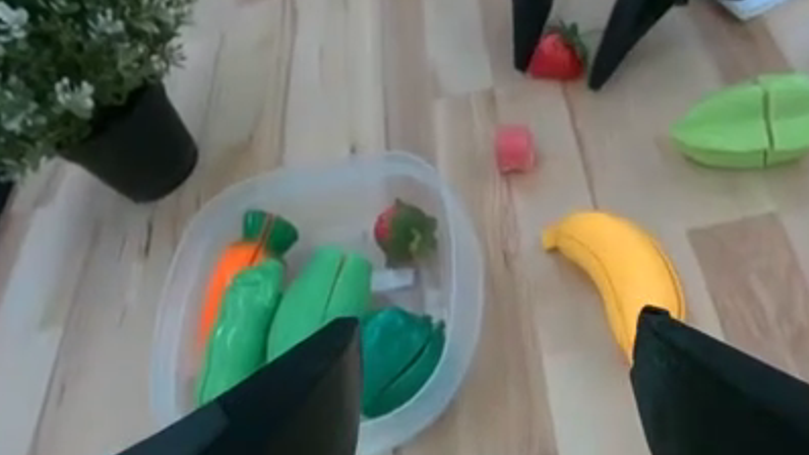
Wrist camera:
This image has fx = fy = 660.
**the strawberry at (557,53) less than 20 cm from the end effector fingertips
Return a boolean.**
False

